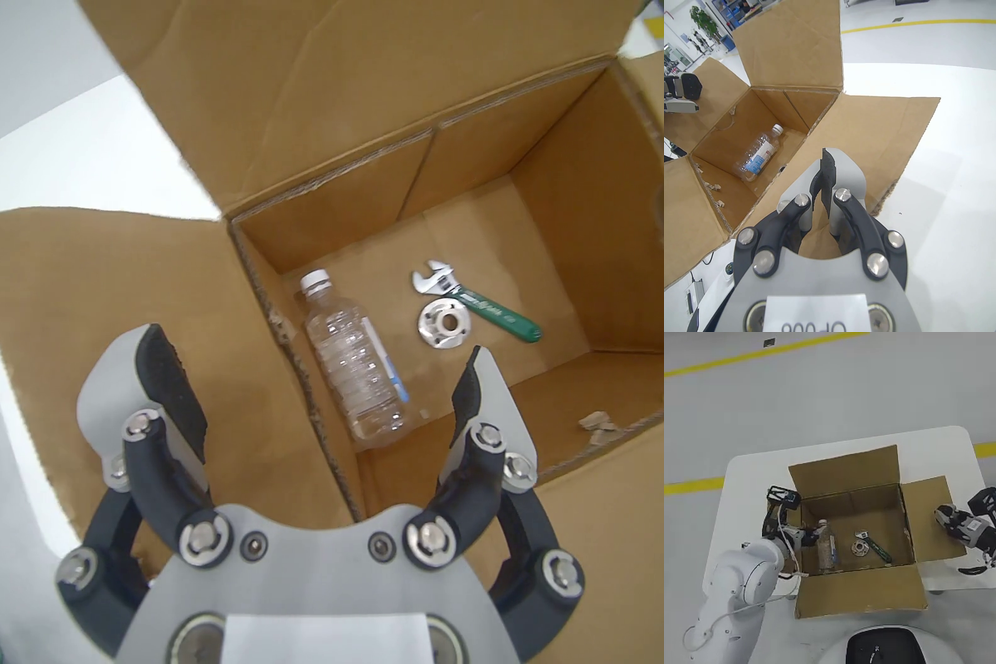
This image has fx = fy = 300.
1. what's the gap in depth from the spot at pixel (x=383, y=411) to the spot at pixel (x=510, y=230)
7.2 cm
2. Between the bottle seen at (x=354, y=371) and the spot at pixel (x=600, y=433), which is nearer the lens?
the spot at pixel (x=600, y=433)
3. Let me check the distance from the bottle seen at (x=354, y=371) to the spot at pixel (x=510, y=230).
25.3 cm
